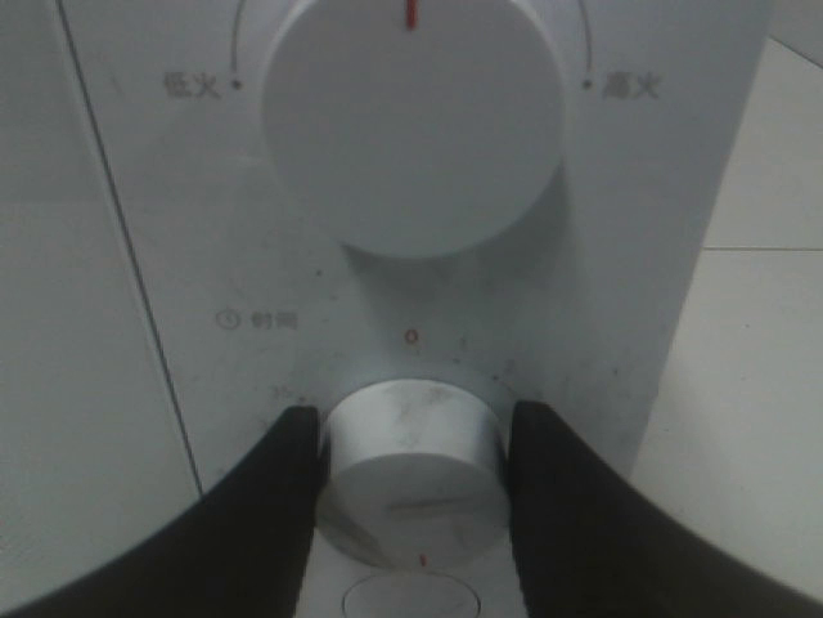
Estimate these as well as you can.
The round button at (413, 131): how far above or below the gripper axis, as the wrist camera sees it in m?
0.062 m up.
